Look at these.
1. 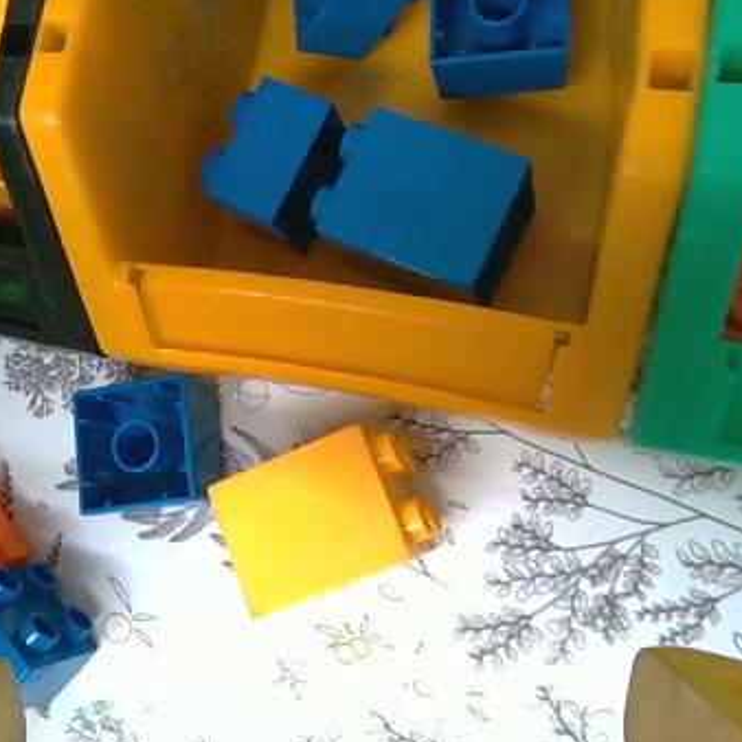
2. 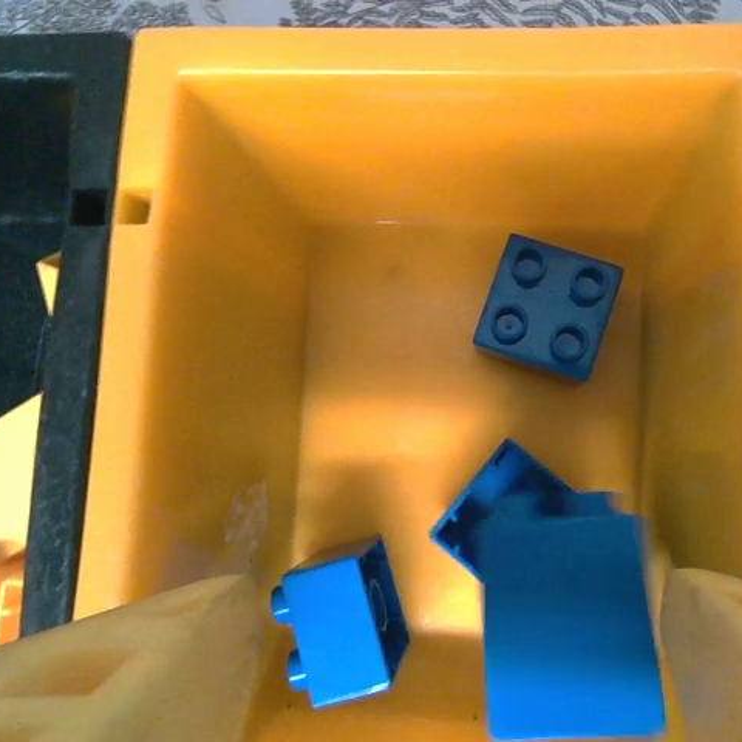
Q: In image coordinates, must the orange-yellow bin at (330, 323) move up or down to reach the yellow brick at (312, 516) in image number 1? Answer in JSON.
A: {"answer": "down"}
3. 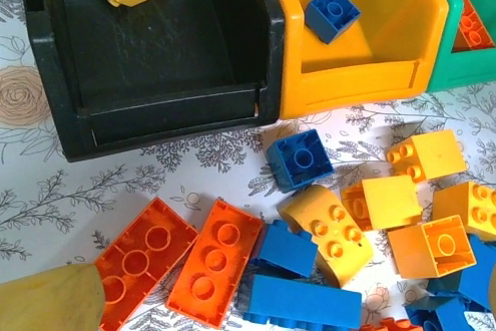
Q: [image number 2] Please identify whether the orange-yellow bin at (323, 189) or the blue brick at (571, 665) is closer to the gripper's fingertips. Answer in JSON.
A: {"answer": "blue brick"}
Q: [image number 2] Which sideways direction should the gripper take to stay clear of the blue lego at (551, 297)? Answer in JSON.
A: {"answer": "left"}
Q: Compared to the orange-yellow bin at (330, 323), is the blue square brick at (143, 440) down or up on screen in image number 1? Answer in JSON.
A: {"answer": "down"}
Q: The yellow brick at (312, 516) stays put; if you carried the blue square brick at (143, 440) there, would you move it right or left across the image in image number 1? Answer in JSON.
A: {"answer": "right"}
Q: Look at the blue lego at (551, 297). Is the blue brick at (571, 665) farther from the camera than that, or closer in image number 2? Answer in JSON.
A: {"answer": "closer"}
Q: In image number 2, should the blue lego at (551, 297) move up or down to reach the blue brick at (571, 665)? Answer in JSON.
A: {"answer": "down"}
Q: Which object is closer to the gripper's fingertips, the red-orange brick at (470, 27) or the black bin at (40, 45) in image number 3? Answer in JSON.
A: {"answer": "black bin"}
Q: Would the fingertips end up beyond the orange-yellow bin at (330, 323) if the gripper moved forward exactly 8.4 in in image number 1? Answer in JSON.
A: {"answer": true}
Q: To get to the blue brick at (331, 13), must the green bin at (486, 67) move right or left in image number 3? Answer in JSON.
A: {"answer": "left"}
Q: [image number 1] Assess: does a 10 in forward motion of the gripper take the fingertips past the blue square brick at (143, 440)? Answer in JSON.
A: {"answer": true}
